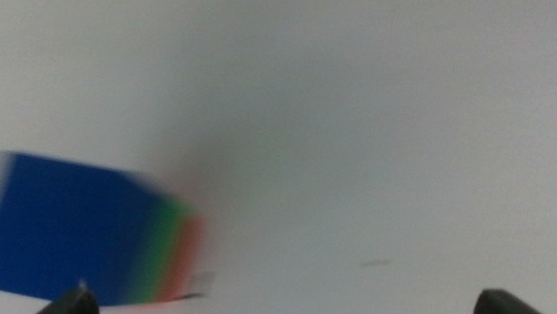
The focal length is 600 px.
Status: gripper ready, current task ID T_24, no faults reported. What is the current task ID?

The current task ID is T_24.

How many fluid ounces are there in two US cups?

There are 16 US fluid ounces in two US cups.

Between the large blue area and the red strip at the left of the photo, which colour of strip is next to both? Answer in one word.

Green

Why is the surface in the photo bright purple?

The surface isn't bright purple; it is a pale grey.

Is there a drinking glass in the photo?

No, there is no drinking glass in view.

Which is farther out, the spot at 511,313 or the blue cube near 64,226? Answer in a sentence.

The blue cube near 64,226 is more distant.

